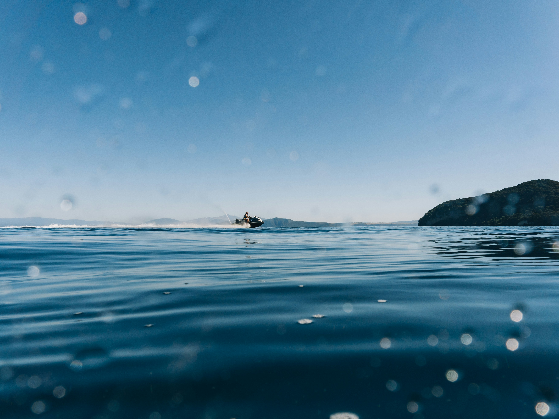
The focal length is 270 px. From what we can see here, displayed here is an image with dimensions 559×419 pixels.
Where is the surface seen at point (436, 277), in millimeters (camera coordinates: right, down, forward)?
(3960, 1729, 6866)

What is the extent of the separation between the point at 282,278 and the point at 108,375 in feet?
15.6

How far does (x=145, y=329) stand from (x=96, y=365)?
95 centimetres

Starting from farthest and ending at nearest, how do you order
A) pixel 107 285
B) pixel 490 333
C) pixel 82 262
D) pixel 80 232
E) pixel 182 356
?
pixel 80 232
pixel 82 262
pixel 107 285
pixel 490 333
pixel 182 356

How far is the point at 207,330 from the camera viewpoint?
138 inches

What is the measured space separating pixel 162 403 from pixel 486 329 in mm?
3814

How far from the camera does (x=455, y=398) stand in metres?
2.12

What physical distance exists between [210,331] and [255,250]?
10.5 metres

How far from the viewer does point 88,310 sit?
4324mm

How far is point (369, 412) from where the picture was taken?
6.40ft

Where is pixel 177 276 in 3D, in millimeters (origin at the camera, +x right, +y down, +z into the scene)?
(-2739, 1803, 7165)

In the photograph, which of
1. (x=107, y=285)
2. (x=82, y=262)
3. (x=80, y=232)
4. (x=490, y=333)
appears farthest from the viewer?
(x=80, y=232)

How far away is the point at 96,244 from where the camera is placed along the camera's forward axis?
1570cm

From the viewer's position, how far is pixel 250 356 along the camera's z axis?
2.80m

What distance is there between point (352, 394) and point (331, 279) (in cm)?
460

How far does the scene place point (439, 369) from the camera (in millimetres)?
2532

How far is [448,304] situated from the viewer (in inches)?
181

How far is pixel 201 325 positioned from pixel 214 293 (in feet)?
5.69

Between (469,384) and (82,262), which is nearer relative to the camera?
(469,384)

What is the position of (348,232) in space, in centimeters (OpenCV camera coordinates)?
(977, 334, 3875)

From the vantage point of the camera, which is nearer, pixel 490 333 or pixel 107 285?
pixel 490 333

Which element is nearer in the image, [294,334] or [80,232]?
[294,334]

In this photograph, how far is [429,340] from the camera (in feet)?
10.4
